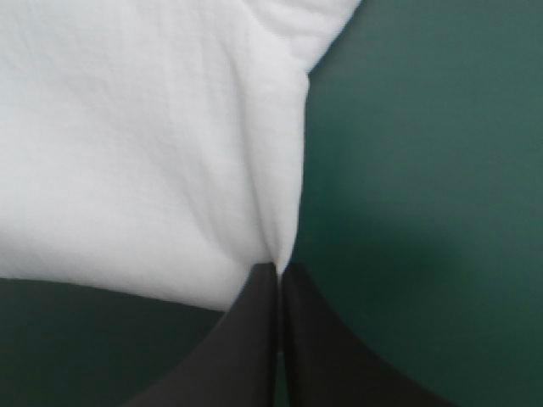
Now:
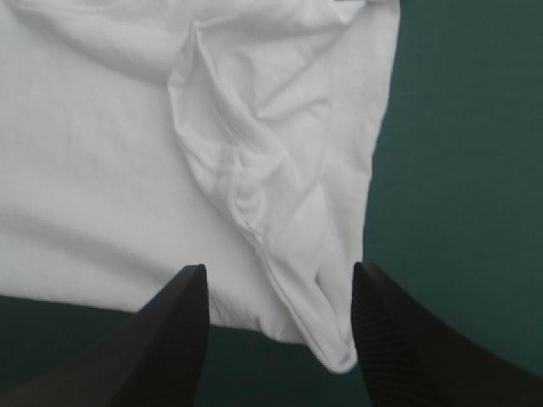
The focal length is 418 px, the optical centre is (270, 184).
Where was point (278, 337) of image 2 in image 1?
[104, 287]
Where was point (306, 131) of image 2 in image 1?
out of view
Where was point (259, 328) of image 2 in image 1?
[69, 276]
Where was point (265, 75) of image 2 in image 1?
out of view
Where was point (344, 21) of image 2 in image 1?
out of view
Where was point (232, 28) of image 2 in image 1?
out of view
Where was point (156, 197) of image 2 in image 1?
out of view
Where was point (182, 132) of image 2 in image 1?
out of view
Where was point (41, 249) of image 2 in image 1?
out of view
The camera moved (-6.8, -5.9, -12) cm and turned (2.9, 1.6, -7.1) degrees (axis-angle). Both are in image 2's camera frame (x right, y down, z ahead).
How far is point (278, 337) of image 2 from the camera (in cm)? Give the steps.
Match in image 1: (104, 287)
Lens distortion: small
With the camera's turn undone = (104, 287) rotated by (-2.9, -1.6, 7.1) degrees = (75, 288)
Shift in x = 75 - 278 = -203 px
Pixels from centre = 75 - 270 = -195 px
Depth = (focal length · move right - pixels from centre · move ahead) / shift = (418 · (-6.8) - (-195) · (-12)) / (-203) = (-2842.4 - 2340) / (-203) = -5182.4 / (-203) = 25.5 cm
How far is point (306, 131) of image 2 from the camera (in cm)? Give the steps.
Match in image 1: out of view, so can't triangulate
Estimated depth ≈ 24.9 cm
